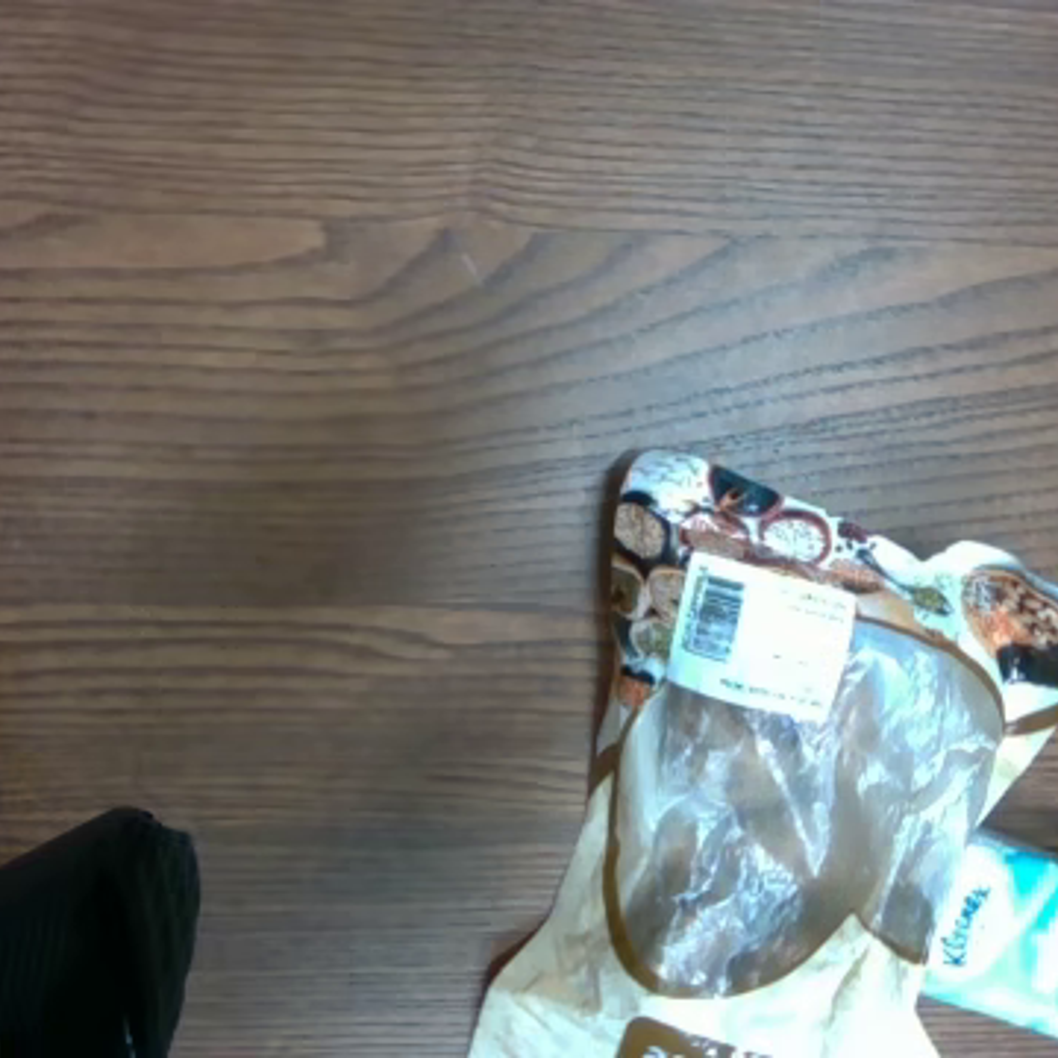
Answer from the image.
If I flick the snack bag @ (850, 677) sideways toward whichever left-or-right border of the image is closest, does it go right or left?
right

Would the NumPy slice img[:, :img.shape[1] // 2] include the part of the snack bag @ (850, 677)?
no

